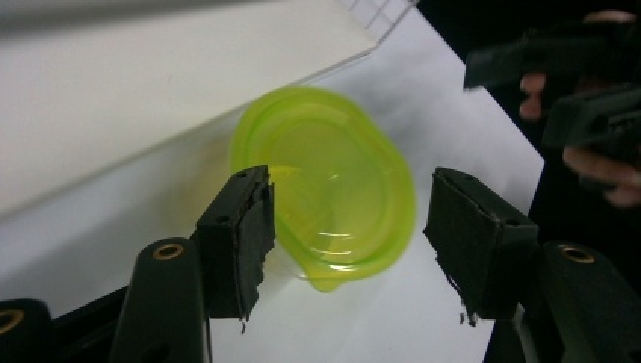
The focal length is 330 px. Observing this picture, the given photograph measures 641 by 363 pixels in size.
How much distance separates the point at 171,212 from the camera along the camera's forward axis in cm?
17.6

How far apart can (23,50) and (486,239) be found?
0.713 ft

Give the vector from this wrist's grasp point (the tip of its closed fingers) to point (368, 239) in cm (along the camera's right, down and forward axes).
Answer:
(1.4, 2.1, 5.1)

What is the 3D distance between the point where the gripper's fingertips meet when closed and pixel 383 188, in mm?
74

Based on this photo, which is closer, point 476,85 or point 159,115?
point 159,115

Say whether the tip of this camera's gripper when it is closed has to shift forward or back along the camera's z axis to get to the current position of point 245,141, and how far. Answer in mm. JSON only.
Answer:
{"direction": "forward", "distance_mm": 31}

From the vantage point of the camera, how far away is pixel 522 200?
0.382 m

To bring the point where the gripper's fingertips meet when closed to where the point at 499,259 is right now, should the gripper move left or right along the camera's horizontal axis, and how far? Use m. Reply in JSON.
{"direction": "right", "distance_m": 0.030}

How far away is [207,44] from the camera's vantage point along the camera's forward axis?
0.734ft

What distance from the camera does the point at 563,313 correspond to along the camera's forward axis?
5.6 centimetres

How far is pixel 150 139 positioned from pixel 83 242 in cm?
5.9

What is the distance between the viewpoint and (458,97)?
41.8 cm

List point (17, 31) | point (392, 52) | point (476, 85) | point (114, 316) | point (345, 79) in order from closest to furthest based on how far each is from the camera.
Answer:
point (114, 316)
point (17, 31)
point (476, 85)
point (345, 79)
point (392, 52)

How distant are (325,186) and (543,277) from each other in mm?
114

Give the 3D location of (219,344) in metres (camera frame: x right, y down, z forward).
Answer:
(-0.049, 0.080, 0.160)

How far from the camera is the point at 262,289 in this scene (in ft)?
0.600

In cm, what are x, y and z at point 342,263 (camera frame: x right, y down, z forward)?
(1.0, 3.7, 14.8)

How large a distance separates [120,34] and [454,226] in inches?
8.31

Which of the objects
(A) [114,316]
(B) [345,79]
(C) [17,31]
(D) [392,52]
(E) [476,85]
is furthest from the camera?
(D) [392,52]

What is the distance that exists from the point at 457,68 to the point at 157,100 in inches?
16.02

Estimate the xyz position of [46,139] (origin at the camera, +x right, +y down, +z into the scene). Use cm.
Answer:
(-12.6, -1.9, 14.9)

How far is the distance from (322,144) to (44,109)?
135 millimetres

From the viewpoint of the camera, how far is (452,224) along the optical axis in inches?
3.51

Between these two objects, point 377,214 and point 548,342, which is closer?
point 548,342

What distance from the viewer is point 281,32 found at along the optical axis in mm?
272

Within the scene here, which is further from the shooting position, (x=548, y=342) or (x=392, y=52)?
(x=392, y=52)

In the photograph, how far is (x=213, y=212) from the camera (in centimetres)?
7.7
